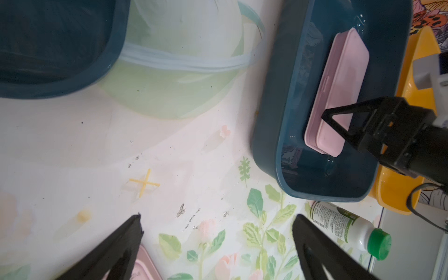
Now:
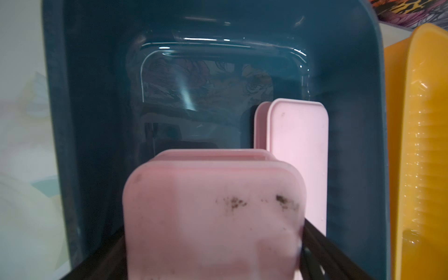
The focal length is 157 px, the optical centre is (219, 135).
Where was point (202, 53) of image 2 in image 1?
out of view
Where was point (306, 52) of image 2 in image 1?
[369, 12]
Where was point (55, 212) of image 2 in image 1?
[241, 22]
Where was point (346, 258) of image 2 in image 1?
on the gripper
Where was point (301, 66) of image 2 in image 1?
[362, 22]
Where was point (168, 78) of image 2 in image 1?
out of view
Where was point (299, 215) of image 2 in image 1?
moved
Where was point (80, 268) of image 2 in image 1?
on the gripper
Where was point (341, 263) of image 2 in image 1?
on the gripper
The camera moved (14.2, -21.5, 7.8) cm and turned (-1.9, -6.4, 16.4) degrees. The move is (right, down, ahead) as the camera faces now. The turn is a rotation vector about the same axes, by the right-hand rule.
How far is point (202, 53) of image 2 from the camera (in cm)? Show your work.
Same point in image 1: out of view, so can't triangulate
Depth by eye ≈ 15.7 cm
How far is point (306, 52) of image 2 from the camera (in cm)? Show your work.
Same point in image 1: (369, 12)
Lens distortion: small, but non-square pixels can throw off triangulation
Depth by eye ≈ 18.4 cm
